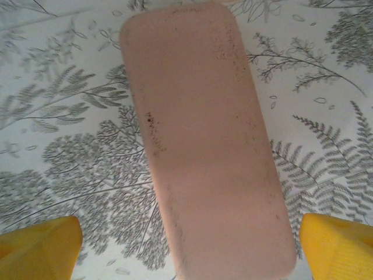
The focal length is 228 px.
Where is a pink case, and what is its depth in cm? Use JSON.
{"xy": [201, 140], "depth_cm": 12.3}
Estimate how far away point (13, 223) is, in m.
0.144
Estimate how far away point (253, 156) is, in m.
0.125
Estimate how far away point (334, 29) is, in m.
0.159
